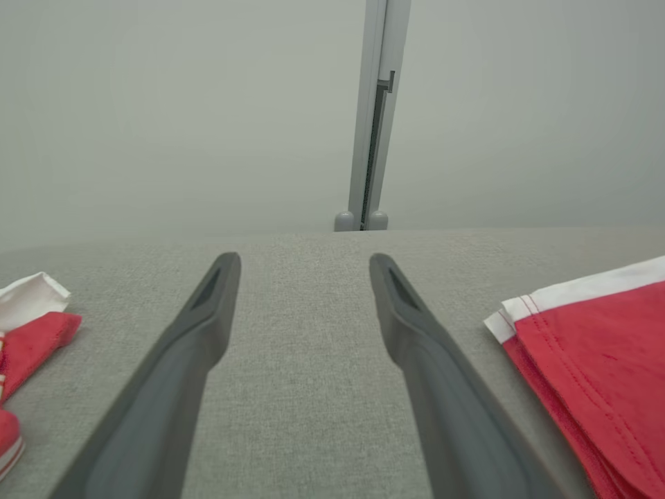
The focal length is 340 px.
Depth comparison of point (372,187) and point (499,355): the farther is point (372,187).
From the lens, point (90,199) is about 0.610 m away.
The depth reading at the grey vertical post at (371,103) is 0.584 m.
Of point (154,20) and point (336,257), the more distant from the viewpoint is point (154,20).
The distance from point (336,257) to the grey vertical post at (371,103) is 0.368 m.
